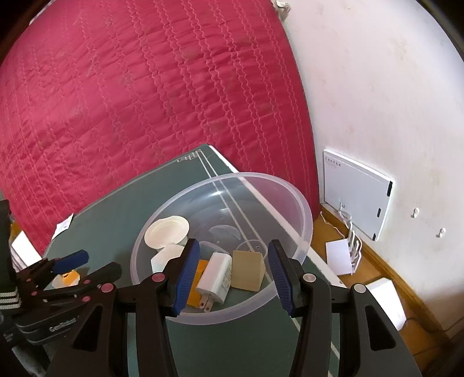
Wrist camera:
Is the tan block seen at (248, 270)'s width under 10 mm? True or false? false
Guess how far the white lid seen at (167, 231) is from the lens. It's roughly 234 mm from the lens.
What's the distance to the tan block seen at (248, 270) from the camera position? Its depth is about 160 mm.
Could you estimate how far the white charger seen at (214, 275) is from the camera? Roughly 150 mm from the viewpoint.
